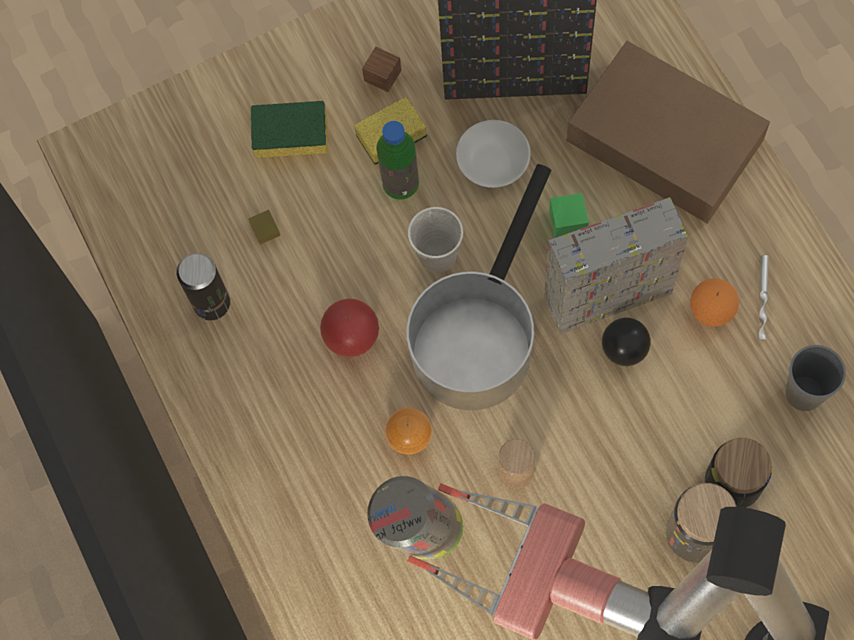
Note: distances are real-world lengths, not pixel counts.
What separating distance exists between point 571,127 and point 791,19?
1092 mm

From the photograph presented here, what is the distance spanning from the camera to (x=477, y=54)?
2283mm

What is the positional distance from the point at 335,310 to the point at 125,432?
47.4cm

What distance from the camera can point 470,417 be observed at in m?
2.251

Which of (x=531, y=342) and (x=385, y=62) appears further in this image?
(x=385, y=62)

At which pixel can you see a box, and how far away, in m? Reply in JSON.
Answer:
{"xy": [614, 264], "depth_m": 2.096}

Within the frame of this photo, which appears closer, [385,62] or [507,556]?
[507,556]

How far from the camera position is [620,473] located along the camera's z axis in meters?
2.217

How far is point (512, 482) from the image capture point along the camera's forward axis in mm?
2182

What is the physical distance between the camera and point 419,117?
236.6 cm

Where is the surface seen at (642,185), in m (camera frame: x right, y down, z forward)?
(0.308, -0.193, 2.351)

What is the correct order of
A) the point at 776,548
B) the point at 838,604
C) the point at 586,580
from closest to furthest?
the point at 776,548
the point at 586,580
the point at 838,604

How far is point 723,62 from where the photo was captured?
3217mm

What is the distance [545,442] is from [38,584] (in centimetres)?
114.5

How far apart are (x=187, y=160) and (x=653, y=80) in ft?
2.237

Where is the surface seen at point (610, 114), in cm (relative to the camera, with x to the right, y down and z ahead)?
(26.0, -29.1, 232.4)

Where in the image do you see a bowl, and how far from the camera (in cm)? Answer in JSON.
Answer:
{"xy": [493, 153], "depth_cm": 237.5}

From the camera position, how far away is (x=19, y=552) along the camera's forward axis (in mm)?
2955

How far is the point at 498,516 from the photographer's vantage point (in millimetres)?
2204
